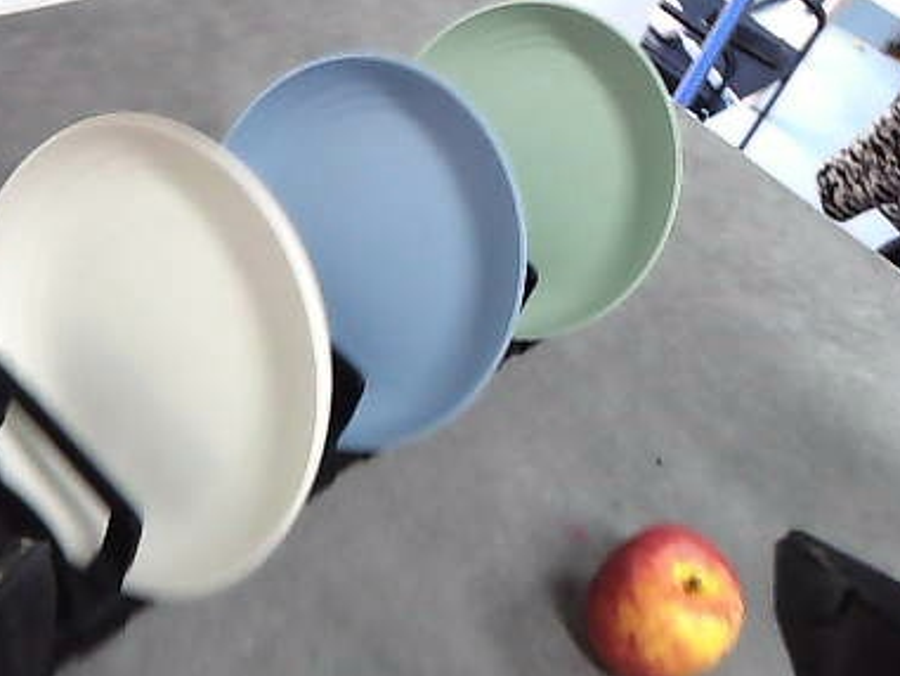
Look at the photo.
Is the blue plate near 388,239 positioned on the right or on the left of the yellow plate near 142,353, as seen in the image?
Right
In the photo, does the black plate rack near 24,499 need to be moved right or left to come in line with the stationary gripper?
Right
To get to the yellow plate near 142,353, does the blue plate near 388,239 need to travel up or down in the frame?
Down
